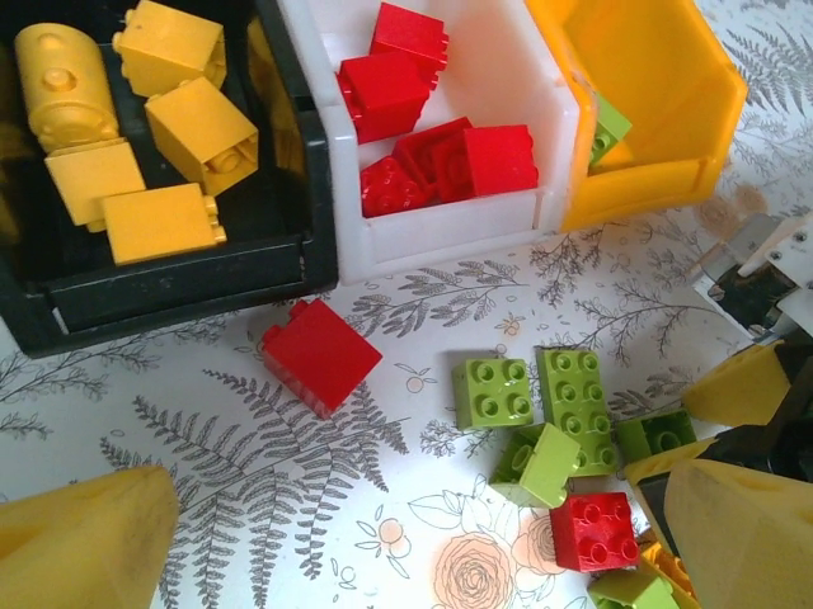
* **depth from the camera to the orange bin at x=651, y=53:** 12.2 inches
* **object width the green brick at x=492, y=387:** 1.4 inches
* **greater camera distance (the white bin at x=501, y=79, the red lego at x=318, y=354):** the white bin
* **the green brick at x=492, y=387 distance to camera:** 9.1 inches
